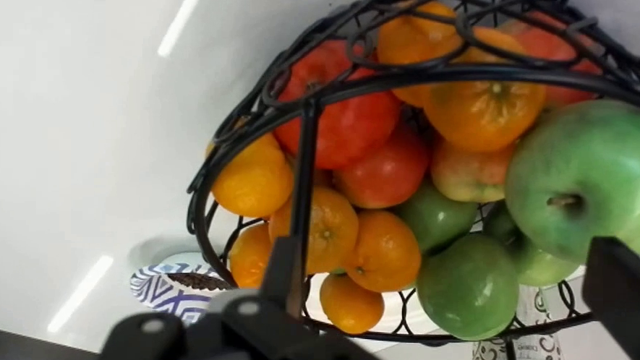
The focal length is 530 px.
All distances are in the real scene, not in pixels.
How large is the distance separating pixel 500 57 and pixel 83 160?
1.149 ft

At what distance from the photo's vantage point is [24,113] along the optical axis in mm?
394

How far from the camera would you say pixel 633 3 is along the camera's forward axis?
0.912ft

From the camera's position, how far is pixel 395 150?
297 millimetres

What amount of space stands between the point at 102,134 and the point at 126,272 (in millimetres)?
236

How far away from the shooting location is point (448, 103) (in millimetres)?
235

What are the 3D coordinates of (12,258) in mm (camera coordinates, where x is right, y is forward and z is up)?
(-334, 589, -86)

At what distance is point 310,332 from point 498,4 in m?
0.19

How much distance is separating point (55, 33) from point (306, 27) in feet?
0.50

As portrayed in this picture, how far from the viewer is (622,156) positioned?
20.2cm

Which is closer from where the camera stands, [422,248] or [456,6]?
[456,6]

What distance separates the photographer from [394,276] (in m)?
0.33

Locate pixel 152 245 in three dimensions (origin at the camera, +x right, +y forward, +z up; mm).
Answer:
(-167, 536, -66)

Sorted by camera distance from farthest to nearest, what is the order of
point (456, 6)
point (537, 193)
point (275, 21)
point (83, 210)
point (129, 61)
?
1. point (83, 210)
2. point (129, 61)
3. point (275, 21)
4. point (456, 6)
5. point (537, 193)

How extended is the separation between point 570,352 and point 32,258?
0.56m

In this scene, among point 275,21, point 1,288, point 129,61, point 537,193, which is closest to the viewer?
point 537,193

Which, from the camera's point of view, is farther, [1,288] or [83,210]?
[1,288]

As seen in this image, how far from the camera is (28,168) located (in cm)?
44.9

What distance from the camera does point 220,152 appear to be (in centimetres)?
24.8

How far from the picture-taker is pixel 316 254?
0.30 meters

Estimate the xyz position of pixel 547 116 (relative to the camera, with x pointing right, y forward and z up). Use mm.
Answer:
(99, 230, 28)

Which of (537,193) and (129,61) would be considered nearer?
(537,193)

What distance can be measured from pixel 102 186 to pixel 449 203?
295mm
